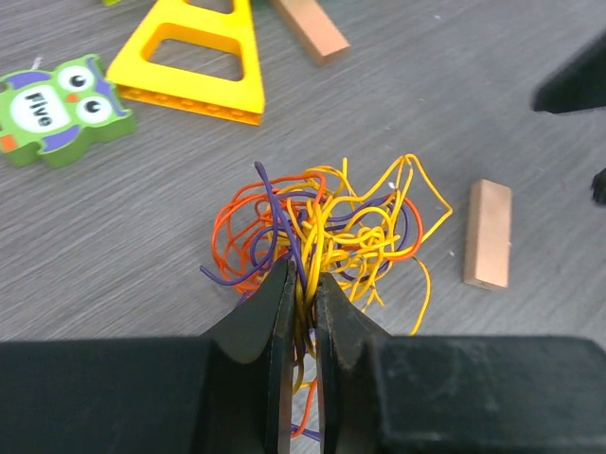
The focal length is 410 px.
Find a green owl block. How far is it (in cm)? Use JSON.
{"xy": [58, 111], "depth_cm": 22.7}
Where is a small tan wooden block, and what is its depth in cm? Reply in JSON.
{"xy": [485, 254], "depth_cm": 27.1}
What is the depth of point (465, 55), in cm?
34.4
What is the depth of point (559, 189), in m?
0.323
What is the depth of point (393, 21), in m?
0.336
